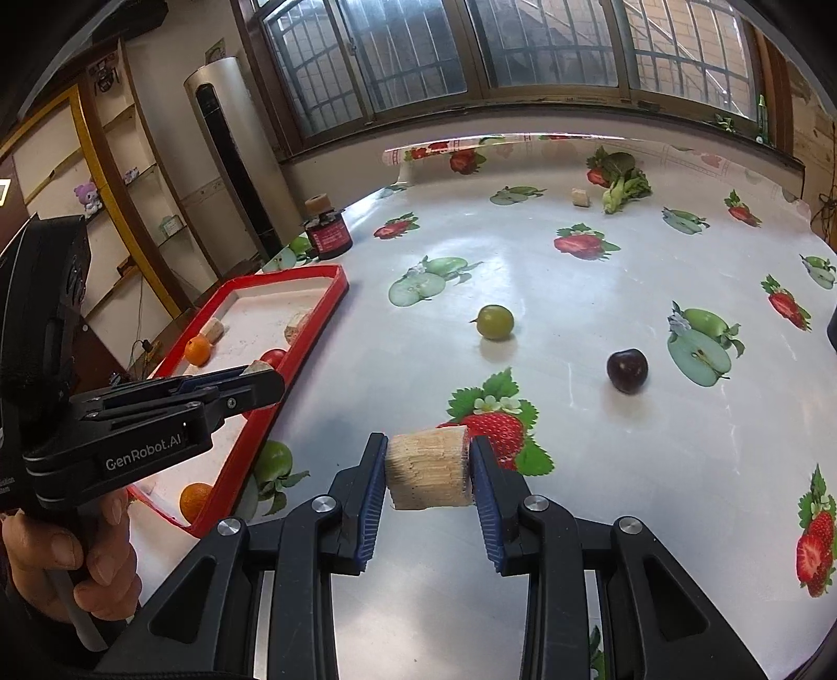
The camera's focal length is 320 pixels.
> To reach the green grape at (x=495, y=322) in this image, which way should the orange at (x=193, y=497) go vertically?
Up
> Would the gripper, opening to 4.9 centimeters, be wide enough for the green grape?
Yes
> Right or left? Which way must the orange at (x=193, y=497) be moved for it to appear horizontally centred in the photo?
Right
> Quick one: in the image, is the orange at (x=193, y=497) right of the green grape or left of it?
Left
